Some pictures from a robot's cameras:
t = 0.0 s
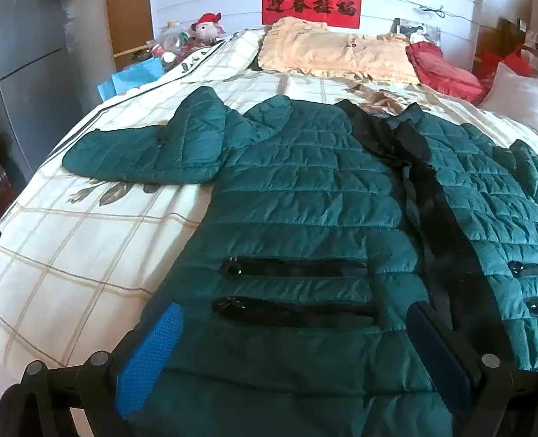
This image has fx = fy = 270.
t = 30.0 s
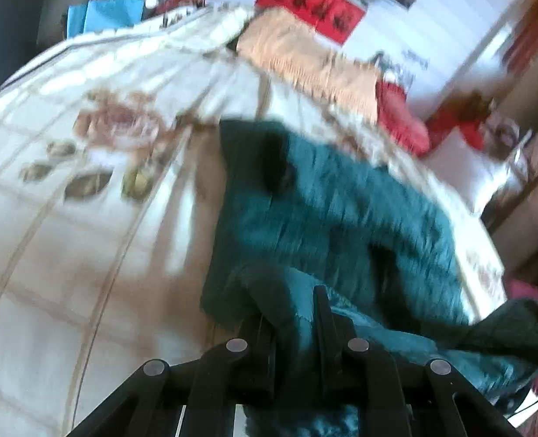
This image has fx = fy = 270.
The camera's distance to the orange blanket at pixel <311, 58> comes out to 94.5 cm.
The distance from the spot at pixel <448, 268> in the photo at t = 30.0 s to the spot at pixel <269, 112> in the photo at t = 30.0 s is 47.0 cm.
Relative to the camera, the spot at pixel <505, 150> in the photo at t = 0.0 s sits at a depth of 30.7 cm.
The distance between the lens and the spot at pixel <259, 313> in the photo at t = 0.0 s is 17.3 cm.
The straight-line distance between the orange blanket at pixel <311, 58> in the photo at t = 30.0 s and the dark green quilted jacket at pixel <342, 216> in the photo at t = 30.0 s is 91.2 cm.
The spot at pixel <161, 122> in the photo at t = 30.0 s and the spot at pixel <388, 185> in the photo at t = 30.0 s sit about 37.1 cm from each other.
